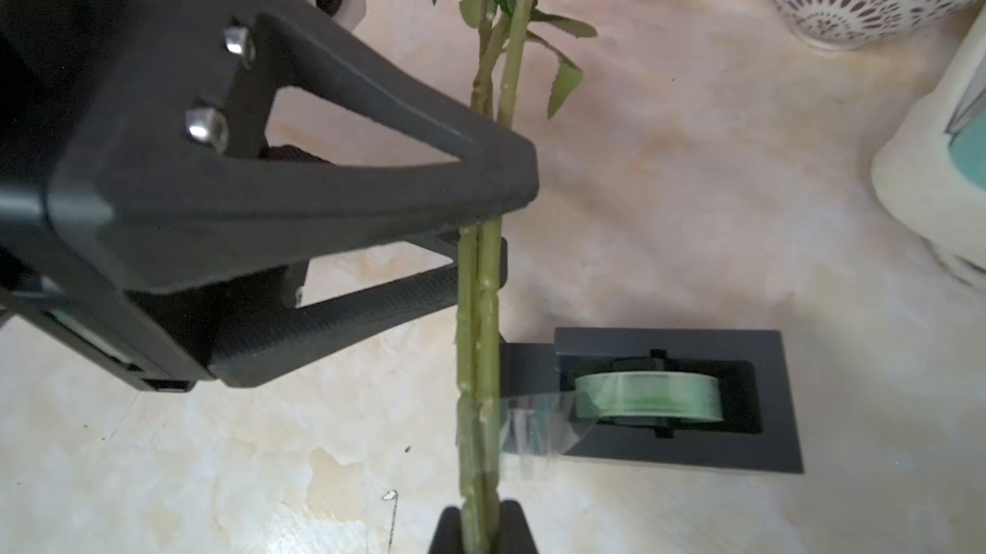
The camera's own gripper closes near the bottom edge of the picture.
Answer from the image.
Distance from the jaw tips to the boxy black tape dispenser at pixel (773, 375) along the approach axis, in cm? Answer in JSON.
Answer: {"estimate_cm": 5.7}
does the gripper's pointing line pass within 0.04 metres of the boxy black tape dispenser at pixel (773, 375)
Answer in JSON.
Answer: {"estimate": false}
